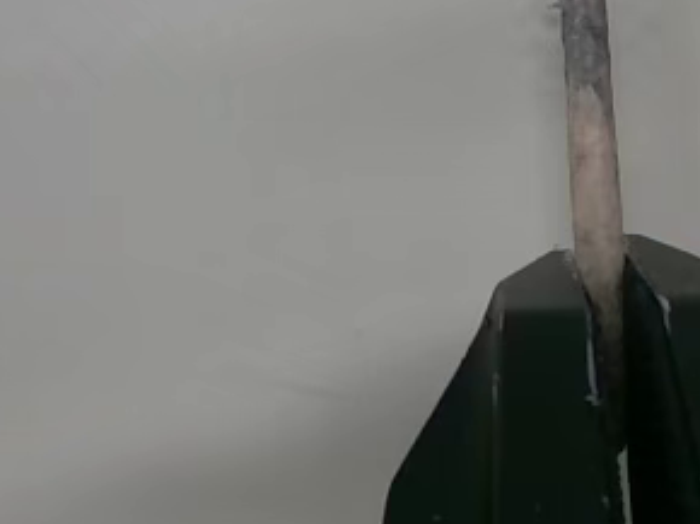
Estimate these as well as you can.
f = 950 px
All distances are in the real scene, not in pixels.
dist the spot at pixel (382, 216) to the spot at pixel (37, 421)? 46mm
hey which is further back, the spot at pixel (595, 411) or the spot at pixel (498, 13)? the spot at pixel (498, 13)
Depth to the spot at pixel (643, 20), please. 113mm
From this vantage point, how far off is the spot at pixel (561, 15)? 109mm
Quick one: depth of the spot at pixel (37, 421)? 116mm
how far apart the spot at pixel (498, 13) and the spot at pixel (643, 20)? 18mm
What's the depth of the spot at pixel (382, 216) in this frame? 114mm
